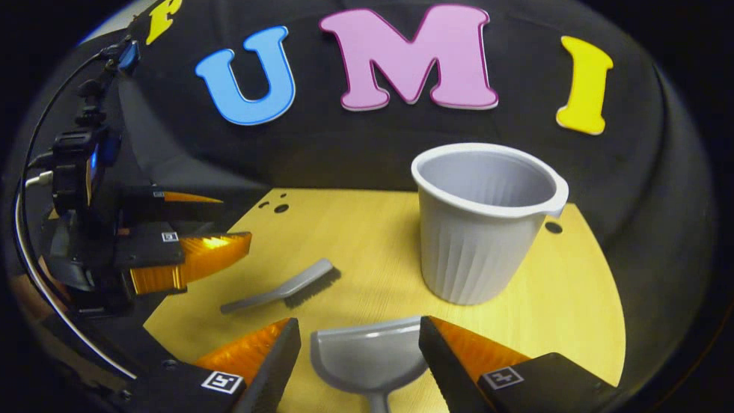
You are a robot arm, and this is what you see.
Find the depth of the broom at (283, 293). Use metres. Roughly is fine.
0.39
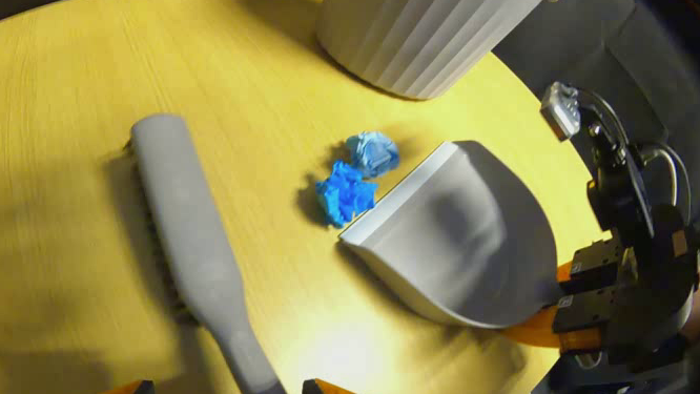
Find the depth of the small broom at (200, 255). Use metres. Roughly is fine.
0.15
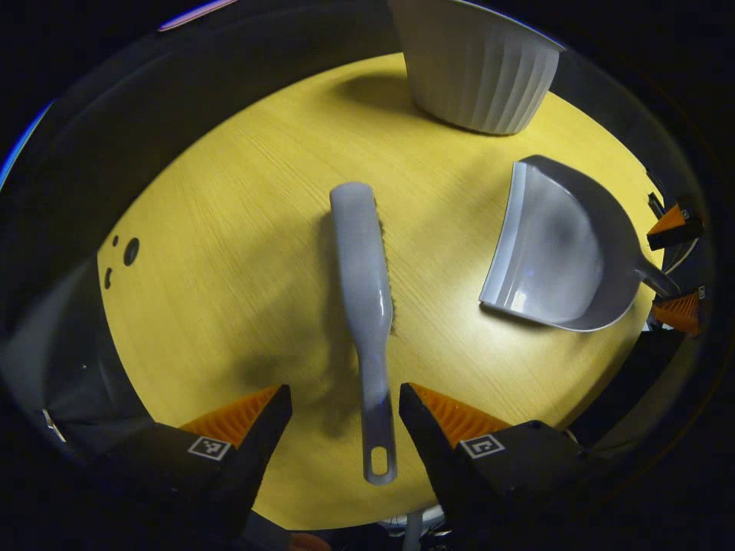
Find the depth of the surface at (382, 126). Use metres. Roughly is fine.
0.27
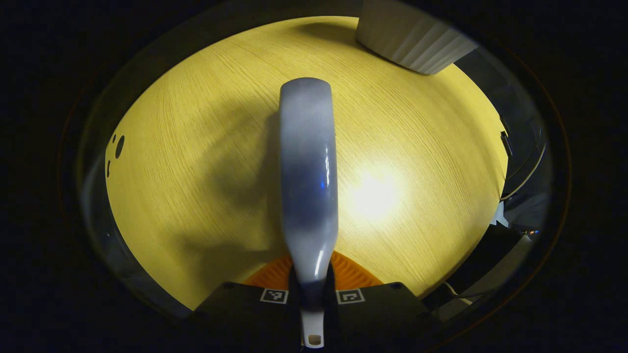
Find the depth of the small grey-white broom at (307, 166). Use metres. Roughly is fine.
0.09
